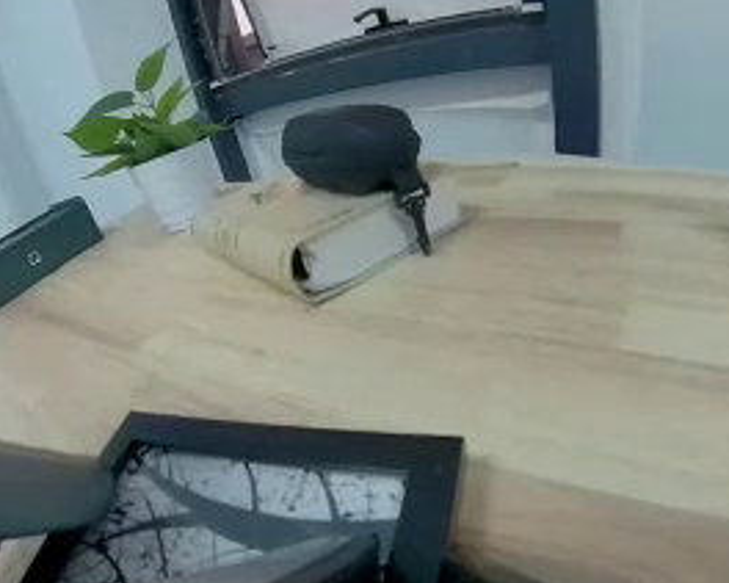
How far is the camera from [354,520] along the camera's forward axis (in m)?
0.11

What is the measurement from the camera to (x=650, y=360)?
0.504 feet

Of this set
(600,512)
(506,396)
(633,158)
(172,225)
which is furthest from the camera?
(633,158)

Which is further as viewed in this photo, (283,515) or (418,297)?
(418,297)

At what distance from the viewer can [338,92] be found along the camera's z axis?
35.60 inches

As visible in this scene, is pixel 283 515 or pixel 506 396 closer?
pixel 283 515

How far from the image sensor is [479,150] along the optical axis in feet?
2.74

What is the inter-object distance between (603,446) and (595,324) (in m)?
0.08

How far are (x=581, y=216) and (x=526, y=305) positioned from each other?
132 millimetres

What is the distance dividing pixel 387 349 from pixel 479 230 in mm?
147

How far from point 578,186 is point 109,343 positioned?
0.42 m

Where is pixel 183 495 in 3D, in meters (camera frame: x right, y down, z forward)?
(-0.067, 0.071, 0.136)

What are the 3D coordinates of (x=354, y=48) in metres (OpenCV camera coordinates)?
(-0.030, -0.514, 0.839)

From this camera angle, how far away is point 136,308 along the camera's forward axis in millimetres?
353

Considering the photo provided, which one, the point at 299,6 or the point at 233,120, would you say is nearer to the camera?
the point at 299,6

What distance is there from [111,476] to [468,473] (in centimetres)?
14.2

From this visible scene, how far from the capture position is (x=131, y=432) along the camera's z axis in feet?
0.53

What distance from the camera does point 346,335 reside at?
230mm

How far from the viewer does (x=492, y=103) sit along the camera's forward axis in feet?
2.52

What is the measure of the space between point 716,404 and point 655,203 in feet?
0.74

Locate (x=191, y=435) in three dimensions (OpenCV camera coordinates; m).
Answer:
(-0.066, 0.052, 0.148)

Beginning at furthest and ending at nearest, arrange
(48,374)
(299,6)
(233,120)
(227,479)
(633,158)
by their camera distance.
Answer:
(233,120) → (299,6) → (633,158) → (48,374) → (227,479)

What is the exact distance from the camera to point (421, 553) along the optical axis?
10.2 centimetres
